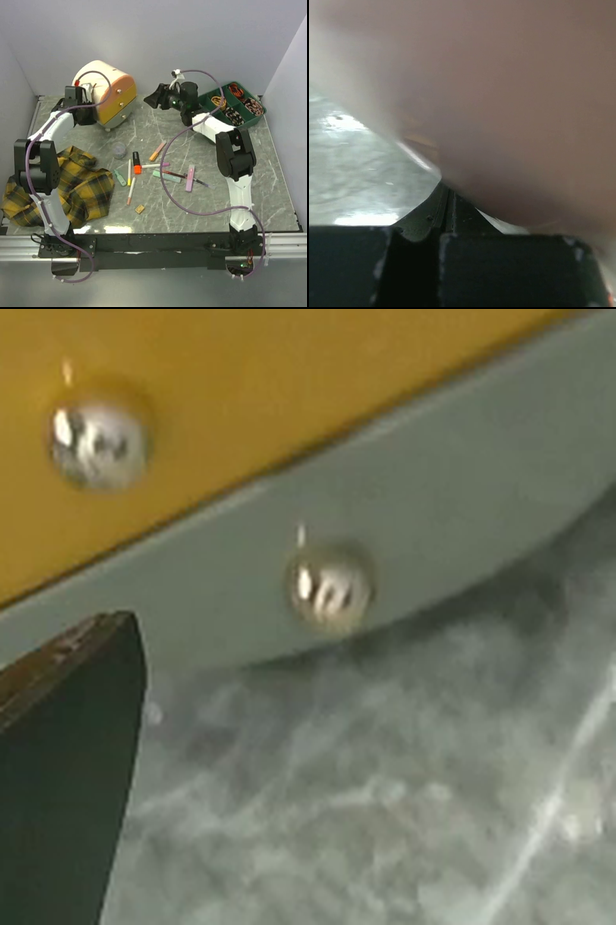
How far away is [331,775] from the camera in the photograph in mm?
364

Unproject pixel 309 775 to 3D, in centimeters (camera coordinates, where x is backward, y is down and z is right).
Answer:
(-36.9, 4.6, 0.1)

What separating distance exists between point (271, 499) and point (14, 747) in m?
0.177

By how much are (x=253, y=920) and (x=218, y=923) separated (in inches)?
0.51

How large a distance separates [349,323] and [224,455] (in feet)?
0.153

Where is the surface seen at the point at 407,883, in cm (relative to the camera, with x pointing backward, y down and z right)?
(-33.5, 7.0, 2.7)

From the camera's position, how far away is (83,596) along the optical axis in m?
0.315

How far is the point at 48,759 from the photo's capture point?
4.68 inches

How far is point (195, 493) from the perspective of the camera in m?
0.277

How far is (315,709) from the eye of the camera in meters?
0.377

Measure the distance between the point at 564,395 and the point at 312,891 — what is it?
0.164 metres

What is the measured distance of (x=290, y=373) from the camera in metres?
0.245

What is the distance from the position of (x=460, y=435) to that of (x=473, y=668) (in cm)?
9.4

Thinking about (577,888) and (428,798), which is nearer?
(577,888)

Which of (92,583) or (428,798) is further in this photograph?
(428,798)

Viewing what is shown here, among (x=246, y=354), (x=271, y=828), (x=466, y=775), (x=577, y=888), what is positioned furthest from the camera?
(x=271, y=828)

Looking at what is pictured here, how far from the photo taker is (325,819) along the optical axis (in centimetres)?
36.0

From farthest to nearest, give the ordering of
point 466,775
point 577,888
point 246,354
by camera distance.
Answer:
point 466,775 → point 577,888 → point 246,354

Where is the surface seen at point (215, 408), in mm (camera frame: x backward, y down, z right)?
(-252, -43, -19)

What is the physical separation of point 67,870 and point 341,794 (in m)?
0.238

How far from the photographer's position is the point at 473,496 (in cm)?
28.9

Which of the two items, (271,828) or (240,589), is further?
(271,828)

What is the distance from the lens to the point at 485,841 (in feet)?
1.063
